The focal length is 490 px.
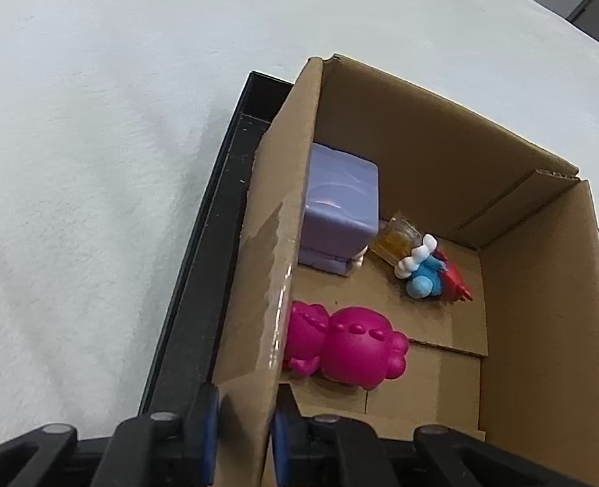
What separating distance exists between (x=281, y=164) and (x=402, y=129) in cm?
6.9

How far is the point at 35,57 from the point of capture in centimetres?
26.8

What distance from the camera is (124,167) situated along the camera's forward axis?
0.25m

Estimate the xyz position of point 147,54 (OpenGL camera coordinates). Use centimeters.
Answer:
(-9.6, 12.5, -29.6)

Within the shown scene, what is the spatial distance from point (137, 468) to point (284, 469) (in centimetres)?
3.4

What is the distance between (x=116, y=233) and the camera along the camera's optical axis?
0.24 metres

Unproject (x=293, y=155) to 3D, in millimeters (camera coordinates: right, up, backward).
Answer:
(-2, 31, -170)

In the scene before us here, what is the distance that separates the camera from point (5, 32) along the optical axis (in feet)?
0.88

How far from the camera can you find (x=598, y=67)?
0.53 meters

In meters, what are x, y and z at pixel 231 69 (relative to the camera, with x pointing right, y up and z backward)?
(-0.043, 0.116, -0.312)

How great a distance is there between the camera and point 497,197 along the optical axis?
24.5 centimetres

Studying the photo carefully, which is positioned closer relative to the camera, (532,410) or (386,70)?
(532,410)

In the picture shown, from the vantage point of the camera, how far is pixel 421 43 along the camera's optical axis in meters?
0.40

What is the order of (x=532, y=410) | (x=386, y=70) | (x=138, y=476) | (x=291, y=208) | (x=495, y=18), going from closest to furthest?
(x=138, y=476)
(x=291, y=208)
(x=532, y=410)
(x=386, y=70)
(x=495, y=18)

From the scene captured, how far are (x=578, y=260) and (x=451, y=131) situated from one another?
0.283ft

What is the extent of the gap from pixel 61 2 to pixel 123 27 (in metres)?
0.06

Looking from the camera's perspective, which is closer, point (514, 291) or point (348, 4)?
point (514, 291)

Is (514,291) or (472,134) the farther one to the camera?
(514,291)

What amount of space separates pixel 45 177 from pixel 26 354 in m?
0.10

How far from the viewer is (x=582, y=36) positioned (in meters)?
0.56

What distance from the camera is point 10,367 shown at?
190 millimetres

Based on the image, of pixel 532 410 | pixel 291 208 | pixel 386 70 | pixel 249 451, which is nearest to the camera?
pixel 249 451
